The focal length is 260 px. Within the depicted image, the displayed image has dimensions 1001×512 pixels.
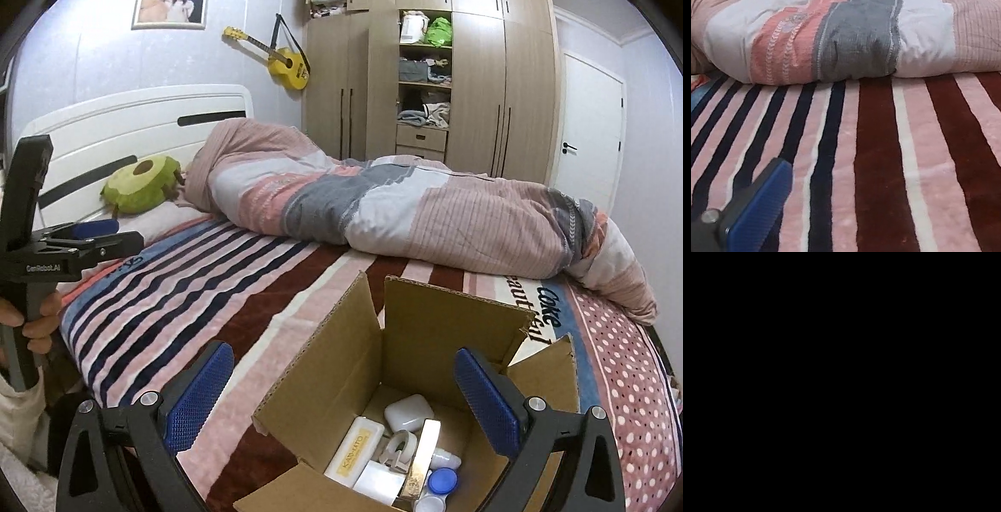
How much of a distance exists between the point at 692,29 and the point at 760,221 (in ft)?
2.255

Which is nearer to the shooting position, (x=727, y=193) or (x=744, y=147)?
(x=727, y=193)

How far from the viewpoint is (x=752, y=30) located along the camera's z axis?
56.0 cm

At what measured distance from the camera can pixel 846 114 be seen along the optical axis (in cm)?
53.1

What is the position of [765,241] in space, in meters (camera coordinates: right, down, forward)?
(-0.117, 0.161, 0.328)

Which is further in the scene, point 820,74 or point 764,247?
point 820,74

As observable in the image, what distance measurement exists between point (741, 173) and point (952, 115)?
0.406 m

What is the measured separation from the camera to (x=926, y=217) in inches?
13.08

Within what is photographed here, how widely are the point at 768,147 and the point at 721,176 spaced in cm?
10.7

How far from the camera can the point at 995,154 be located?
383mm

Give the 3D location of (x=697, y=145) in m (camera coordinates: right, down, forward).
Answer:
(-0.310, 0.051, 0.480)

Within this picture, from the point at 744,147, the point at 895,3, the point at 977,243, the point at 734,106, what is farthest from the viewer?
the point at 895,3

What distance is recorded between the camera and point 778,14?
61.2cm

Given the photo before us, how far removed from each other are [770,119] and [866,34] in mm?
275

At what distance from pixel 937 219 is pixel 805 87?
0.430 m

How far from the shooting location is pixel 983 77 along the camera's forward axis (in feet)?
1.895

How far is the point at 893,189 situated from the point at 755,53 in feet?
1.384

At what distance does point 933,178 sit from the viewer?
37.2 cm

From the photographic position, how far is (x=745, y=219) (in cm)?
8.1

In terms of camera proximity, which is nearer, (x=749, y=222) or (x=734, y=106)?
(x=749, y=222)

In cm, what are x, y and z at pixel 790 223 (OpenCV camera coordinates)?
(-8.4, 13.8, 34.9)

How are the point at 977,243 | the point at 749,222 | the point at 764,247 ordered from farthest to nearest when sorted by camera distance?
1. the point at 764,247
2. the point at 977,243
3. the point at 749,222

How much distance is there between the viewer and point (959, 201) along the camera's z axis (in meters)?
0.337
